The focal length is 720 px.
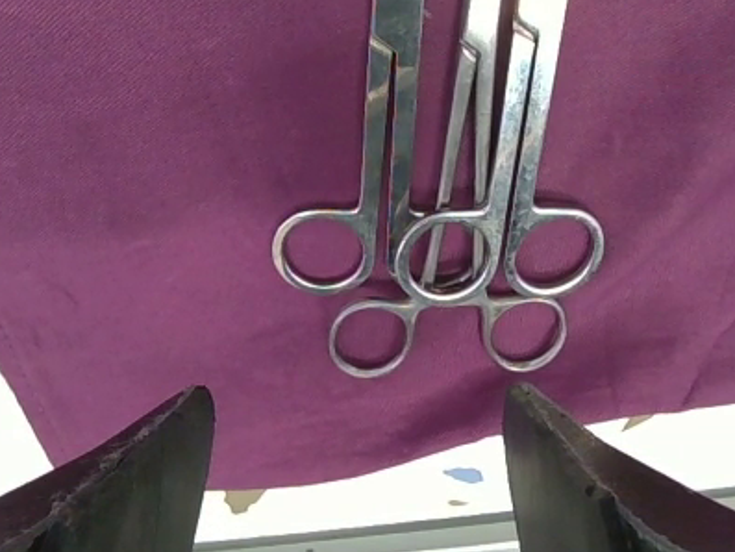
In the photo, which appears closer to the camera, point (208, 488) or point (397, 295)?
point (397, 295)

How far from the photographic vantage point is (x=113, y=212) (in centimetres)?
18.2

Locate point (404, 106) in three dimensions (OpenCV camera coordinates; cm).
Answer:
(0.8, -3.8, 16.1)

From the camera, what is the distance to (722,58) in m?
0.15

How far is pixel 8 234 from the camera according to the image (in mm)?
186

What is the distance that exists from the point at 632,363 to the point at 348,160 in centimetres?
10.3

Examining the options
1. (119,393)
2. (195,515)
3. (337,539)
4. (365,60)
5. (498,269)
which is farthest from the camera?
(337,539)

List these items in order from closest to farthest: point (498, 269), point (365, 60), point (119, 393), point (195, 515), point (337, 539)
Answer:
point (195, 515) → point (365, 60) → point (498, 269) → point (119, 393) → point (337, 539)

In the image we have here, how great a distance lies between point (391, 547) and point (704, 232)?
0.18 metres

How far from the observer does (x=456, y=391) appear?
0.712 ft

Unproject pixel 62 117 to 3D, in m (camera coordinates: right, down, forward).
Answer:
(-0.069, -0.036, 0.166)

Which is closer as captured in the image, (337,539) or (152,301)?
(152,301)

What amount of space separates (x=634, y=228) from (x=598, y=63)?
47 mm

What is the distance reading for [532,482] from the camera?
0.384 feet

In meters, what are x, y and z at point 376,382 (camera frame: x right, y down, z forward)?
(0.003, 0.032, 0.215)

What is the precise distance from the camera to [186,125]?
0.548 feet

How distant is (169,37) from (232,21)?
0.01 metres

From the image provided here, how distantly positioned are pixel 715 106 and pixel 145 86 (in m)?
0.13

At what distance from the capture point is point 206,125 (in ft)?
0.55

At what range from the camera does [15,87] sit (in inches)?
6.36

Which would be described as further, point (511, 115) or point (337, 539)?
point (337, 539)

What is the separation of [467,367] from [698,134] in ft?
0.30

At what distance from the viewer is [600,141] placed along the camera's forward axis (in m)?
0.17
